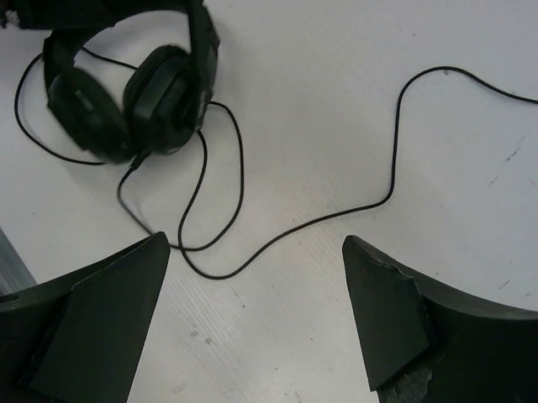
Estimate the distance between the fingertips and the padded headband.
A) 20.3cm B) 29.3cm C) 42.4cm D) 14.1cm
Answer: B) 29.3cm
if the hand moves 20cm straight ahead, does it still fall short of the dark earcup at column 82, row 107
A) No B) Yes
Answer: A) No
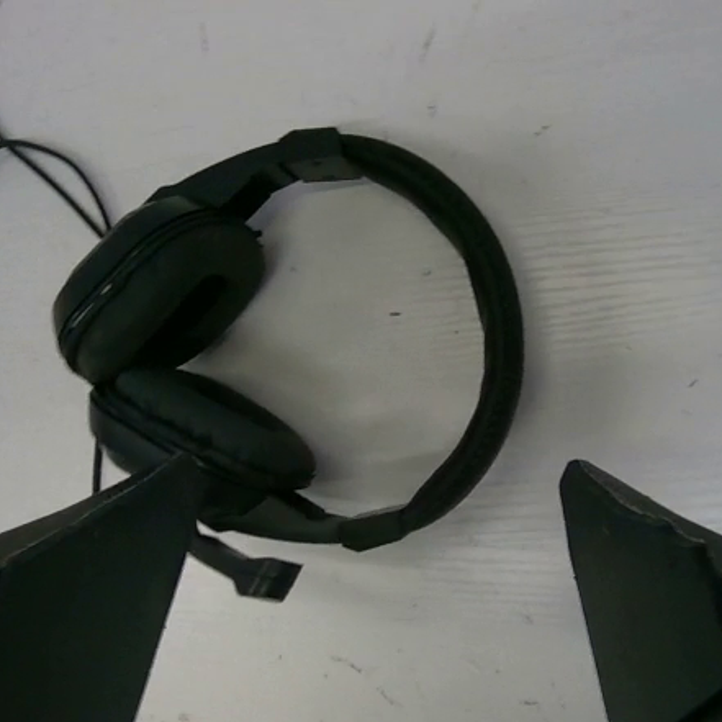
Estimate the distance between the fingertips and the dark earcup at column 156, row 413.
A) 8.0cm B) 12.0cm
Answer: B) 12.0cm
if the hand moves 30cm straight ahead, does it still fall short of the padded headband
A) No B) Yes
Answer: A) No
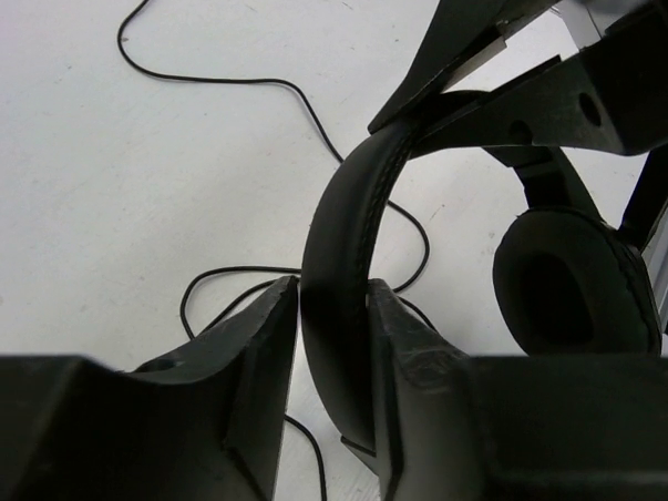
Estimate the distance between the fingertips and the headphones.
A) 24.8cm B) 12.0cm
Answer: B) 12.0cm
